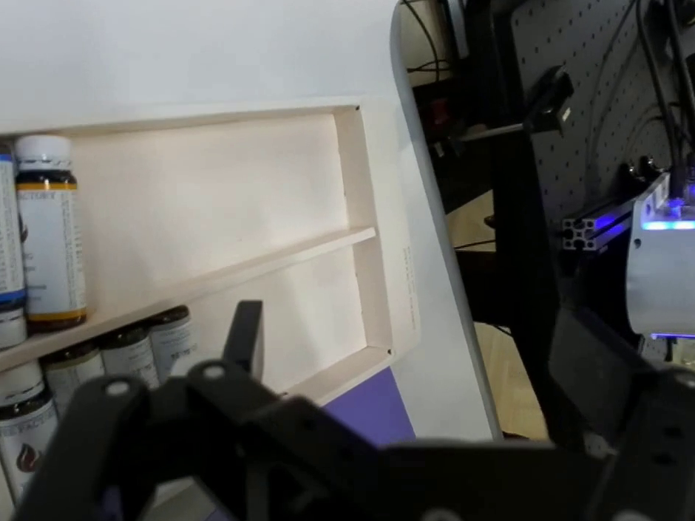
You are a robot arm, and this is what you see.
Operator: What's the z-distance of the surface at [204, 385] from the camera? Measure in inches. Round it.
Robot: 4 in
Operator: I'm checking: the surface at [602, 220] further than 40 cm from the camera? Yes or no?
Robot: yes
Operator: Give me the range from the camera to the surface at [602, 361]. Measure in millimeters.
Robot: 139 mm
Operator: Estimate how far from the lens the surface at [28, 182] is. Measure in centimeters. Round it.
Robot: 21 cm
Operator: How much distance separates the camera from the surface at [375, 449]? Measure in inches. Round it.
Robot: 3 in
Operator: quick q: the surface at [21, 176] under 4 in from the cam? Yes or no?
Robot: no
